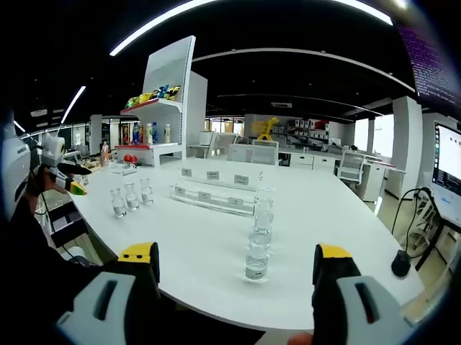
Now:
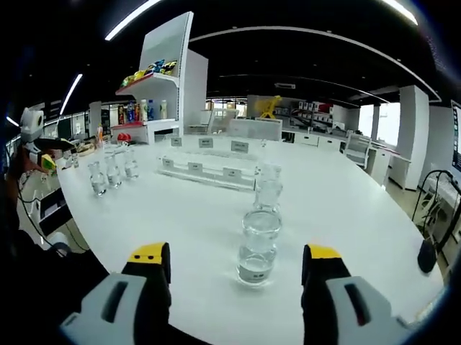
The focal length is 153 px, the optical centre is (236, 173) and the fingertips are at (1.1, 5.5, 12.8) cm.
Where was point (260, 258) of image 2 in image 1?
[258, 261]
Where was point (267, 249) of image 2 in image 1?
[263, 256]
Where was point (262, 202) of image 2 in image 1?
[259, 226]
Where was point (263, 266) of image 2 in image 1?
[261, 267]
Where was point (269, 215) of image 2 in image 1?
[263, 236]
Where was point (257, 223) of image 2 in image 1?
[256, 240]
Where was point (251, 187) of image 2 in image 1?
[250, 212]
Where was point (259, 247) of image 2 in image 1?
[258, 255]
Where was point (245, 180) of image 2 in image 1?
[246, 206]
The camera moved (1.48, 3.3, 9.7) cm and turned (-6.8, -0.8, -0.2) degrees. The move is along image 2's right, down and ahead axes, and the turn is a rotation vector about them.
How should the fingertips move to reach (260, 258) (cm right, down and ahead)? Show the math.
In image 1: (258, 261)
Lens distortion: too large to triangulate
Estimated depth ≈ 13.8 cm
Right of the camera ≈ 2.4 cm
Down from the camera ≈ 8.8 cm
Offset = (right, down, depth) - fingertips = (2.4, 8.8, 13.8) - (1.1, 5.5, 12.8) = (1.3, 3.3, 1.0) cm
Between the fingers? no
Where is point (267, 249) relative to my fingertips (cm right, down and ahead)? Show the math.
In image 1: (263, 256)
Lens distortion: too large to triangulate
Estimated depth ≈ 13.7 cm
Right of the camera ≈ 3.1 cm
Down from the camera ≈ 7.7 cm
Offset = (right, down, depth) - fingertips = (3.1, 7.7, 13.7) - (1.1, 5.5, 12.8) = (2.0, 2.2, 0.9) cm
Between the fingers? no
